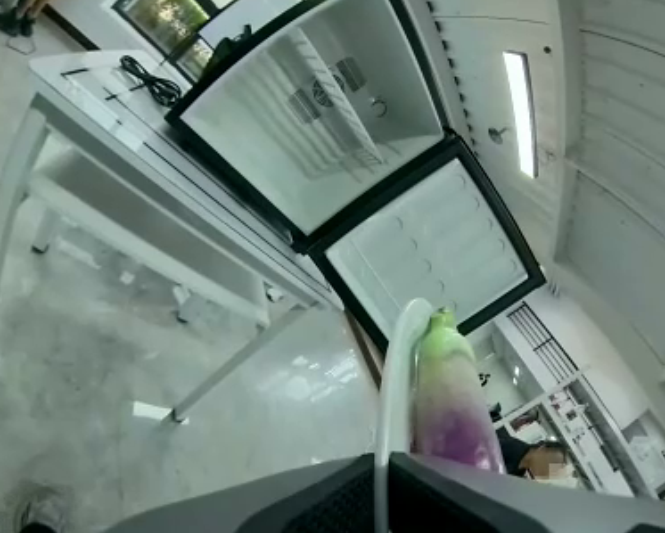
What's the range from the camera to the surface at (x=583, y=296)? [centimetres] About 245 centimeters.
Which object, the surface at (x=341, y=282) or the surface at (x=246, y=352), has more distance to the camera? The surface at (x=246, y=352).
From where this photo was taken, how far away is the surface at (x=287, y=491)? [centimetres] About 7 centimeters.
Can you tell how far the surface at (x=262, y=391) is from the camera? [centimetres] About 138 centimeters.
Please tell me the depth of the surface at (x=455, y=312) as seen from the camera. [centimetres] About 61 centimeters.
